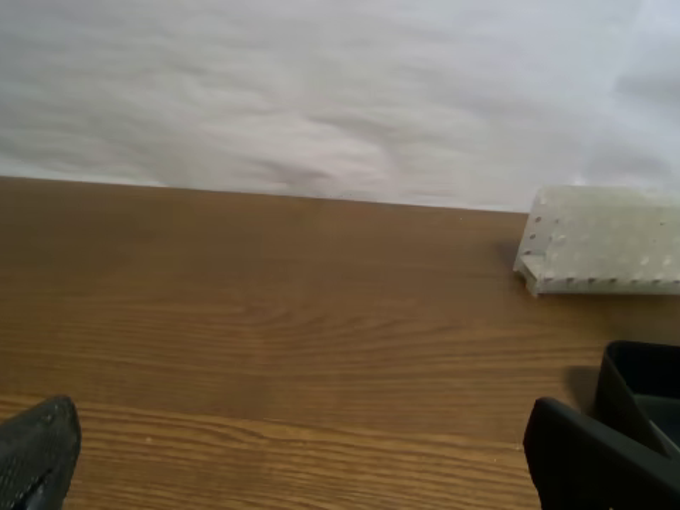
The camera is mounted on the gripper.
Horizontally, the white perforated rack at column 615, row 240 is offset from the gripper to the right.
